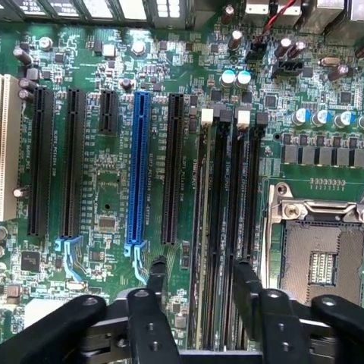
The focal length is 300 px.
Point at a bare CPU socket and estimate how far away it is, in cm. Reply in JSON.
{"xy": [324, 261], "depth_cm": 18.1}
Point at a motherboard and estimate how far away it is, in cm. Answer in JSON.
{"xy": [101, 250], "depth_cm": 18.6}
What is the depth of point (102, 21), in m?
0.18
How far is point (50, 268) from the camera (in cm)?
18.6
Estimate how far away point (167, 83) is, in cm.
18.3
